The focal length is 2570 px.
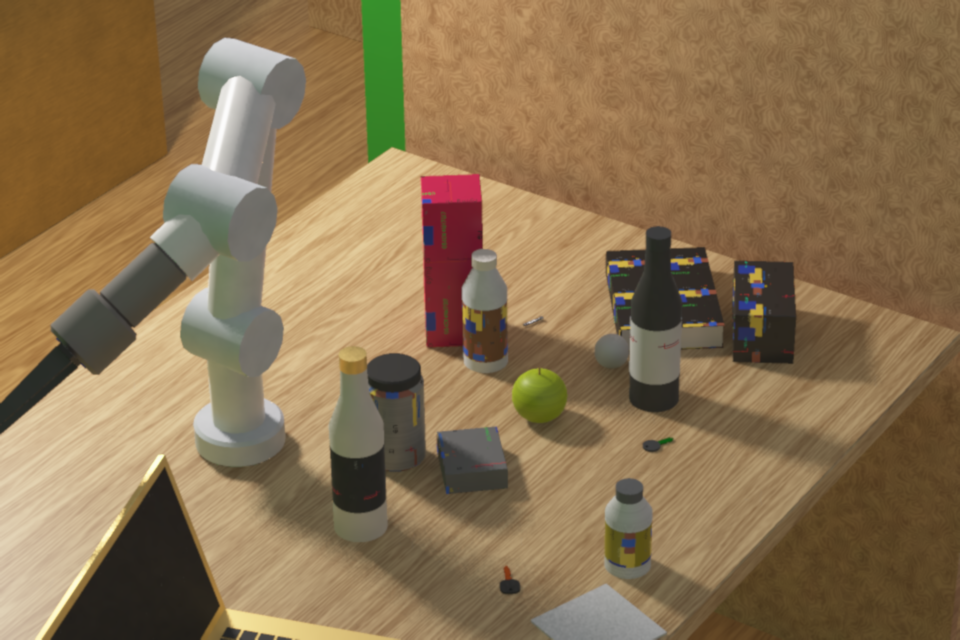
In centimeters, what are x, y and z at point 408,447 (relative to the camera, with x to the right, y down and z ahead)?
(-8.2, 14.6, 294.0)

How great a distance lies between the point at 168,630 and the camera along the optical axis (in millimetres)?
2620

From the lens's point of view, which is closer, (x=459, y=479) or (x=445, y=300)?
(x=459, y=479)

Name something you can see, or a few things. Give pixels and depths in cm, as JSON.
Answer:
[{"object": "bottle", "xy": [628, 531], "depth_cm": 275.4}]

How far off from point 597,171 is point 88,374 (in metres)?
0.772

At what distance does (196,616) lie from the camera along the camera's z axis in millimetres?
2677

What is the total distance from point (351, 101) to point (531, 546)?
2.383 meters

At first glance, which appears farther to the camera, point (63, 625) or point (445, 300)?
point (445, 300)

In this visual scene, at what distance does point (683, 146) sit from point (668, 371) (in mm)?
453

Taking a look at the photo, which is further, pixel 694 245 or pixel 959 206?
pixel 694 245

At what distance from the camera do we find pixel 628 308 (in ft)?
10.464

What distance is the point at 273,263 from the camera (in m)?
3.355

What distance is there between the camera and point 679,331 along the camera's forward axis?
301.3 centimetres

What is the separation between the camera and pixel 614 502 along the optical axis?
2.759 m

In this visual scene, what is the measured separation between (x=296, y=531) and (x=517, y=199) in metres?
0.781

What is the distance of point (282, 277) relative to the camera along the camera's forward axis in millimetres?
3326

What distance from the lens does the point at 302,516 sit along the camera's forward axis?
9.488 ft

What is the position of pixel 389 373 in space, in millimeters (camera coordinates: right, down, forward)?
(-103, 61, 2907)
